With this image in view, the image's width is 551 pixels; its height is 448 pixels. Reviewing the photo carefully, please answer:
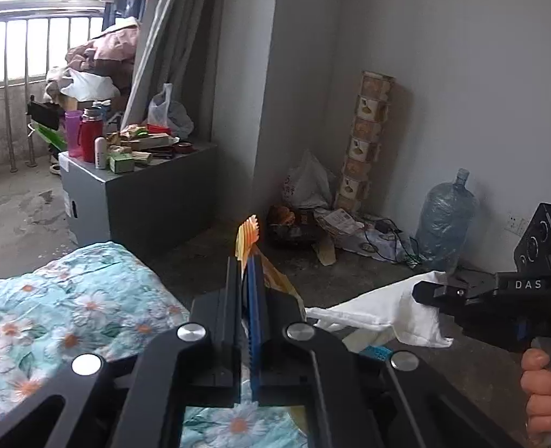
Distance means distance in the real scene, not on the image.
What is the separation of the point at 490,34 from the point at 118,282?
5.594 feet

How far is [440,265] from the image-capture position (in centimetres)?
144.3

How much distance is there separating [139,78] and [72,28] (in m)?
1.063

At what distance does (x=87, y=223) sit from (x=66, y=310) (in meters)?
0.823

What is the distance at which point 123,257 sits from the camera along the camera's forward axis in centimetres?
50.3

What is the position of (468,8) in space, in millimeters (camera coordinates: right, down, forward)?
(950, -960, 1128)

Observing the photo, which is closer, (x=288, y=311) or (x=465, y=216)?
(x=288, y=311)

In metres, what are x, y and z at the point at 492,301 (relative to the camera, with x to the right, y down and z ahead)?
(0.156, 0.059, 0.197)

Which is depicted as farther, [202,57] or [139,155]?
[202,57]

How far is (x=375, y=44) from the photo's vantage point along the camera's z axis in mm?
1440

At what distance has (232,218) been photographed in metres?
1.542

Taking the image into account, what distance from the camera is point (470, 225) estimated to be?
1.516m

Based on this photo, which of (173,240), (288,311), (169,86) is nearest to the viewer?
(288,311)

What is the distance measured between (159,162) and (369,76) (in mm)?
970

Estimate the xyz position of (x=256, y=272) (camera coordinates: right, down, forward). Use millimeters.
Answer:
(-6, 16, 111)

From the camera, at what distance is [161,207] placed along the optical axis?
115.8cm

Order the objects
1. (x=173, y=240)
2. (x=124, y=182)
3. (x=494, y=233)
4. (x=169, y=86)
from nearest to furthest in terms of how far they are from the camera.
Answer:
1. (x=124, y=182)
2. (x=169, y=86)
3. (x=173, y=240)
4. (x=494, y=233)

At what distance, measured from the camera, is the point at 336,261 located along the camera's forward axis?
56.45 inches

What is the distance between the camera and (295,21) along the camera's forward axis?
47.44 inches

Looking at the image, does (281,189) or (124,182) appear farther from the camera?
(281,189)

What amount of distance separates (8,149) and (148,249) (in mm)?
1386

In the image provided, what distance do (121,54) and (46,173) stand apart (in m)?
0.957

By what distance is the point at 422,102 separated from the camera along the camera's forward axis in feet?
4.723
